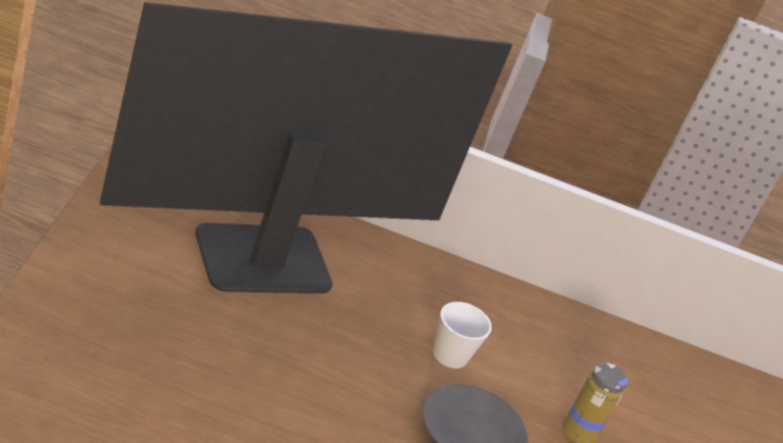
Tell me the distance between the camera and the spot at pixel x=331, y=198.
Approximately 2.25 m.
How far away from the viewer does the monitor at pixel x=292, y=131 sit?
Looks like 2.13 m.
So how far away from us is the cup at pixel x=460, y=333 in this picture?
Somewhere near 2.27 m.
